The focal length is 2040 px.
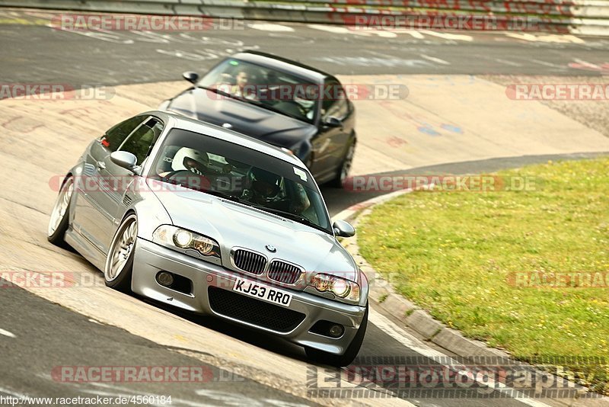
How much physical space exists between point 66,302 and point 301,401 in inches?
98.9

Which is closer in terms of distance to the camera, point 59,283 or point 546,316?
point 59,283

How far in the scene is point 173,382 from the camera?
12.2m

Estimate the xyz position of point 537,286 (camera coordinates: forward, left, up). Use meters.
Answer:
(22.47, -2.57, -0.92)

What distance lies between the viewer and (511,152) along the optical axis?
4381 cm

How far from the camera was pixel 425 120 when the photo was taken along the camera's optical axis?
149 ft

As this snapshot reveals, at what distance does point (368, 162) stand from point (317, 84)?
6.81 m

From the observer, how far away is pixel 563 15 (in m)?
78.6

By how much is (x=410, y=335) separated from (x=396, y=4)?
50.7 metres

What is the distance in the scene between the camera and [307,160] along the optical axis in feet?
90.3

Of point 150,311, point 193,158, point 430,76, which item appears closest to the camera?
point 150,311

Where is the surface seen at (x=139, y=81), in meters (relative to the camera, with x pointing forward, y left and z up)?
(39.09, 3.16, 2.33)

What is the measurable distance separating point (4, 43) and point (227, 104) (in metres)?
12.7

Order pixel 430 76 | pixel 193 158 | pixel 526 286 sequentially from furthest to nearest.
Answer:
1. pixel 430 76
2. pixel 526 286
3. pixel 193 158

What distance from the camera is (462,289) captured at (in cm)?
2147

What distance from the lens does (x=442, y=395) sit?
15.6 m

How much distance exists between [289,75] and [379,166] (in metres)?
7.04

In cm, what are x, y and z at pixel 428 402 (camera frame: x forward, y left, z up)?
(1509, -92, -147)

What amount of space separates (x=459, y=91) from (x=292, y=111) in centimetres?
2318

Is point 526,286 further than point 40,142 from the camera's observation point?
No

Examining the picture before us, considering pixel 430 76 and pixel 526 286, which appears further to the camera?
pixel 430 76

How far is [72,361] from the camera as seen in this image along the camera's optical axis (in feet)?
39.6

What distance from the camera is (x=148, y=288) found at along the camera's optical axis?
15.3 meters
